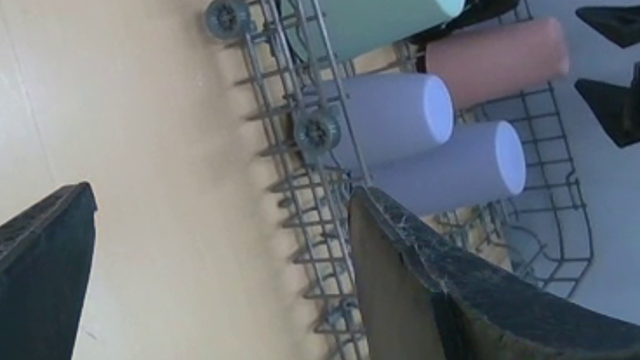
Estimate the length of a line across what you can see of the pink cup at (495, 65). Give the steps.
Real span ≈ 7.2 cm
Endpoints: (485, 30), (505, 97)
Span in pixels = √((505 − 485)² + (97 − 30)²) = 70 px
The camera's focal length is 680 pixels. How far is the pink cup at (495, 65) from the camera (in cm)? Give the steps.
Depth = focal length × real span / span in pixels = 680 × 7.2 / 70 = 69.9 cm
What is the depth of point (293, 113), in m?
0.554
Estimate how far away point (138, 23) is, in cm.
45.5
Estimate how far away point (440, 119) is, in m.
0.503
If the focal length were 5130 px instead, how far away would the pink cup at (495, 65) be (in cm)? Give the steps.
Depth = focal length × real span / span in pixels = 5130 × 7.2 / 70 = 527.7 cm
